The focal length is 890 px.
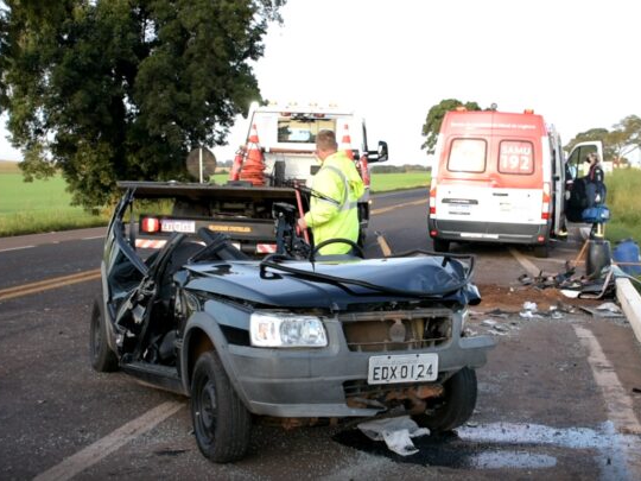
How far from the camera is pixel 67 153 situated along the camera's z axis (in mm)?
32250

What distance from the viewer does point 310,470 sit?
483 cm

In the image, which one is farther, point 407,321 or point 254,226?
point 254,226

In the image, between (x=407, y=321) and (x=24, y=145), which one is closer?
(x=407, y=321)

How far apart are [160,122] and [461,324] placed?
27096 millimetres

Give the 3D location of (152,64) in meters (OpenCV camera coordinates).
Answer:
(-5.60, -5.86, 29.82)

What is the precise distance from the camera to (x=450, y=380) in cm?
536

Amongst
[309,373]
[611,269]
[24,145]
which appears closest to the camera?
[309,373]

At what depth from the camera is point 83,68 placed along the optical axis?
29853mm

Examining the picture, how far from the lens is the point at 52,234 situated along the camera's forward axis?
72.3 feet

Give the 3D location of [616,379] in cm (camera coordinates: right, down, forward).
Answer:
(239, 112, 706)

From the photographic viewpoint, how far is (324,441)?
5.35 m

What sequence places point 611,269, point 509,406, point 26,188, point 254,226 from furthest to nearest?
point 26,188 → point 611,269 → point 254,226 → point 509,406

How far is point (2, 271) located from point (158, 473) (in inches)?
383

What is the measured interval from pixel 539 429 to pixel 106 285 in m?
3.31

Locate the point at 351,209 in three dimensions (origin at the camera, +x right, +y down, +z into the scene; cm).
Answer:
(26, -25, 725)

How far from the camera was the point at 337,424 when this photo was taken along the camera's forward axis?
4821 millimetres

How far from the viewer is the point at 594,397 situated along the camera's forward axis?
6.48 meters

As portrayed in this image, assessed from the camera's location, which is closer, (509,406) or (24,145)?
(509,406)

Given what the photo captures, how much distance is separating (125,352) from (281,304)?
2.05 m

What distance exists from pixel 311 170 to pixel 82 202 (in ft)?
63.4

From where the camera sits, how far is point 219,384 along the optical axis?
470cm

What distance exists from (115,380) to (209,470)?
227cm
